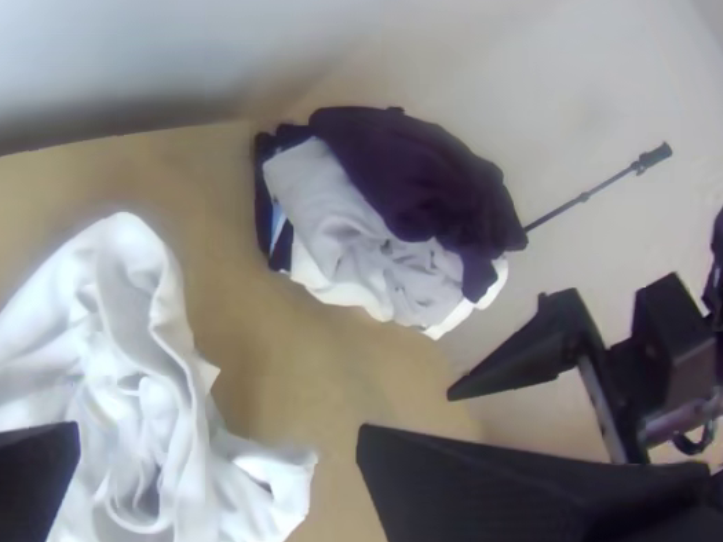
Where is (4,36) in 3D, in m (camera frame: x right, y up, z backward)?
(-0.289, 0.222, -0.293)

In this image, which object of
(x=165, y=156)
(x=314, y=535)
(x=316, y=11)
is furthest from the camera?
(x=316, y=11)

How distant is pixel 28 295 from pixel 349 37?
30.37 inches

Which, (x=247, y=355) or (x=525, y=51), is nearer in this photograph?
(x=247, y=355)

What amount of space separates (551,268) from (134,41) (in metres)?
1.474

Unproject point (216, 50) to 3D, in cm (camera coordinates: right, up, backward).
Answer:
(-17.9, 31.1, -58.7)

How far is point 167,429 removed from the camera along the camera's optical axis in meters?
0.220

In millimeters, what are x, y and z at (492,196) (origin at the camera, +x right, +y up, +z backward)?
(150, 84, -518)

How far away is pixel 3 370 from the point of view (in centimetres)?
19.8

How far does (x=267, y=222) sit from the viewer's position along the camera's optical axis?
0.488 m

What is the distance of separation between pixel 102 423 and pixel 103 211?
20.0 centimetres

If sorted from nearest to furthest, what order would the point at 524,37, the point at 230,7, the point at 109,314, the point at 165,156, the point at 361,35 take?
the point at 109,314, the point at 165,156, the point at 230,7, the point at 361,35, the point at 524,37

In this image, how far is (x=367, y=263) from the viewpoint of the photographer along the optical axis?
1.516 ft

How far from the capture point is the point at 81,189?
0.338 meters

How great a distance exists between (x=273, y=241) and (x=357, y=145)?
0.424 ft

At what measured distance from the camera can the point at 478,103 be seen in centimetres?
162.3

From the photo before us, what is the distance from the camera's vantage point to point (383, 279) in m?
0.502

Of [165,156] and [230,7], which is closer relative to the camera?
[165,156]

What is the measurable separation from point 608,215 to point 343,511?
138.1 centimetres

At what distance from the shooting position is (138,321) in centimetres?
23.5

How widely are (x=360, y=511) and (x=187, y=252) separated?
302 mm

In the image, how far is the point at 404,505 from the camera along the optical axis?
0.286 feet

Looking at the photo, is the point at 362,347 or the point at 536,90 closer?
the point at 362,347
